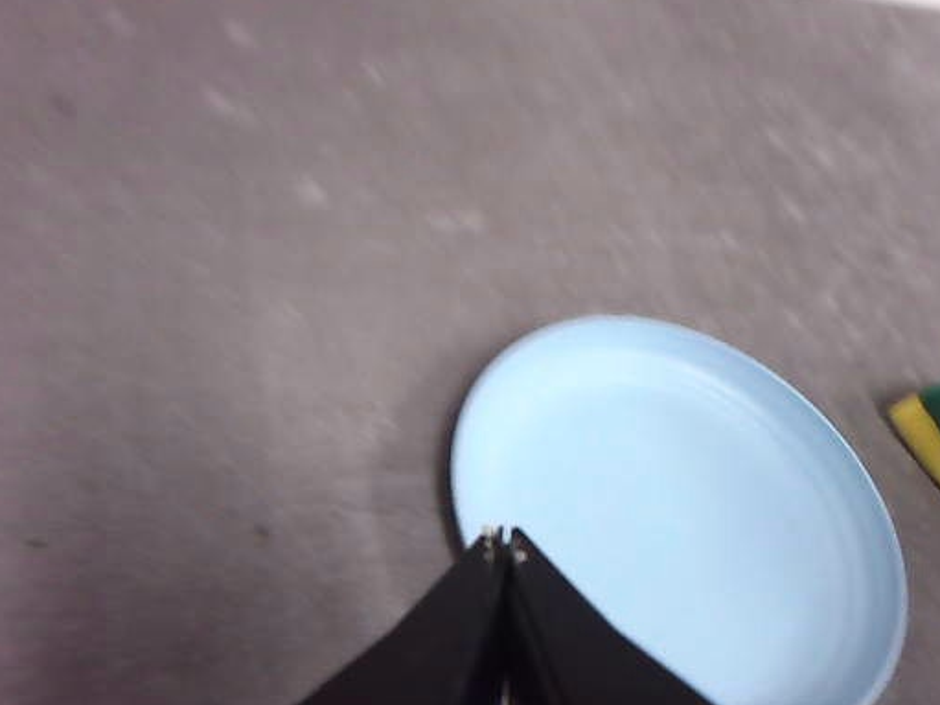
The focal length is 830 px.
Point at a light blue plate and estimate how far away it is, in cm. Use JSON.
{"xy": [703, 505], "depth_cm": 38.6}
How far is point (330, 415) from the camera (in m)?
0.359
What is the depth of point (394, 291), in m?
0.415
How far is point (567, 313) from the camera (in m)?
0.444
